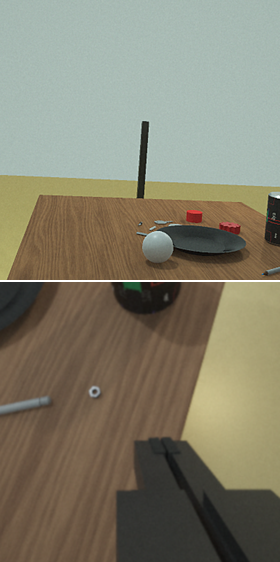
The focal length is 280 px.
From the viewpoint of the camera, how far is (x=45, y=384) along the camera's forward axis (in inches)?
11.06

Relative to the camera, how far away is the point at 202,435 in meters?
0.873

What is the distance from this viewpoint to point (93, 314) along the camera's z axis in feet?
0.959

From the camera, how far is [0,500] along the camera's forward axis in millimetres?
263

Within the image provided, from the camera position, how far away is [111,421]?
0.268m

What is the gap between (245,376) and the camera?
89.5cm

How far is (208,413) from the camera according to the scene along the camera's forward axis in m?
0.883

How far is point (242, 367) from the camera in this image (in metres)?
0.901
